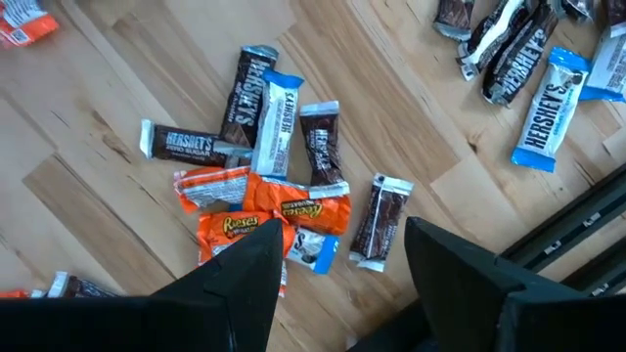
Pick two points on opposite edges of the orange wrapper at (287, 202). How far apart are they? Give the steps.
True size ≈ 8.4 cm
Endpoints: (245, 196), (350, 213)
Apparent size = √((350 − 245)² + (213 − 196)²) = 106 px
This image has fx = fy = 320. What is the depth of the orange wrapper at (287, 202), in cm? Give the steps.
Distance = focal length × true size ÷ apparent size = 320 × 8.4 ÷ 106 = 25.4 cm
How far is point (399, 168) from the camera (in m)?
0.265
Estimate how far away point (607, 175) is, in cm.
26.6
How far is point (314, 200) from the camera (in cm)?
25.2
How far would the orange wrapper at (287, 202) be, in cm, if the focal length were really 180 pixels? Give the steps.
Distance = focal length × true size ÷ apparent size = 180 × 8.4 ÷ 106 = 14.3 cm
